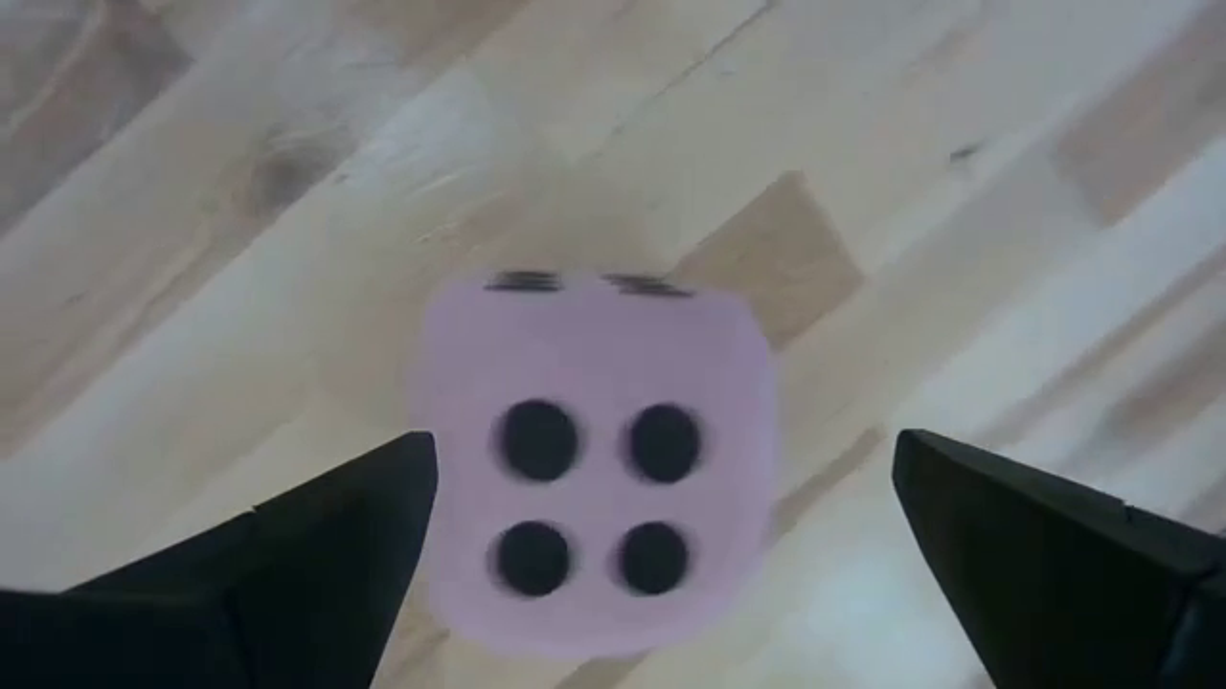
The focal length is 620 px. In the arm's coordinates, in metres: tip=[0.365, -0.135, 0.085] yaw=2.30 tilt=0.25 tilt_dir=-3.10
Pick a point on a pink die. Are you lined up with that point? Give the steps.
Pink die: at (594, 391)
Where the gripper would land: (655, 434)
Offset right in the picture ≈ -0.012 m
Offset up in the picture ≈ 0.009 m
Picture right, in the arm's axes = (cos(yaw), sin(yaw)) = (cos(2.30), sin(2.30)) = (-0.666, 0.746)
Picture up, in the arm's axes = (-sin(yaw), cos(yaw)) = (-0.746, -0.666)
Move = offset right × picture right + offset up × picture up = -0.012 × (-0.666, 0.746) + 0.009 × (-0.746, -0.666) = (0.001, -0.015) m
New position = tip + move = (0.365, -0.135) + (0.001, -0.015) = (0.366, -0.150) m
Length of the move = √(0.001² + (-0.015)²) = 0.015 m
Lined up (within 0.02 m)? 0.015 < 0.02, so yes
